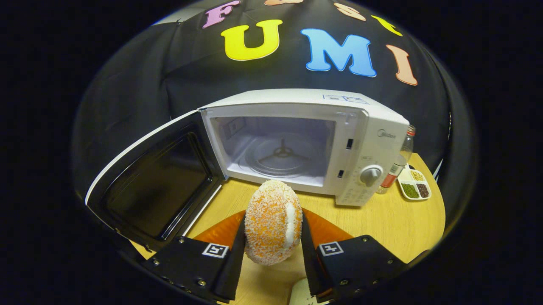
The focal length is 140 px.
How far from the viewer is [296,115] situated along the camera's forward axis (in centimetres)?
21.7

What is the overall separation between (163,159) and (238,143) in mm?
278

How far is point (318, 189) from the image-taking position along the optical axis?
11.73 inches

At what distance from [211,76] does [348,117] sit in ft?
2.278

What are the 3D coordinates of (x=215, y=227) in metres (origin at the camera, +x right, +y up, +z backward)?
(-0.049, -0.070, -0.092)

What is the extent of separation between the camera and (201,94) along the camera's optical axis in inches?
23.52

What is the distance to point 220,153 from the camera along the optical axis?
337 mm

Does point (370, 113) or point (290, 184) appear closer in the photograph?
point (370, 113)

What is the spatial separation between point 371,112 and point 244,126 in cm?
43.3

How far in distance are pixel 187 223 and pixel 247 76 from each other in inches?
26.07

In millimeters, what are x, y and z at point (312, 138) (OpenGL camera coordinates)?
(148, 73, -485)

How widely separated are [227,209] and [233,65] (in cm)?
67.4

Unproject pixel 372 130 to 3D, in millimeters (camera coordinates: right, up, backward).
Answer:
(145, 42, -153)

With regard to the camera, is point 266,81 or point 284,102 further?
point 266,81

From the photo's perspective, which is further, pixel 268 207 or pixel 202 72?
pixel 202 72

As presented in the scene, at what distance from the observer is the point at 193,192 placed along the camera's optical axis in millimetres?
267

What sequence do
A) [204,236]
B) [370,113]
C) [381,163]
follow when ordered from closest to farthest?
1. [204,236]
2. [370,113]
3. [381,163]

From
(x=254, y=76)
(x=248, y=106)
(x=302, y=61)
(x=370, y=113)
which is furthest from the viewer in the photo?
(x=254, y=76)

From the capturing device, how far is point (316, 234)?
82 mm

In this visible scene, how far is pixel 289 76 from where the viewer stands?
0.475 meters

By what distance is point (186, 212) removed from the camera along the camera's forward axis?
0.227m

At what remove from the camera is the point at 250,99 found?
10.33 inches

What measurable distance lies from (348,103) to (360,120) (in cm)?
4.3
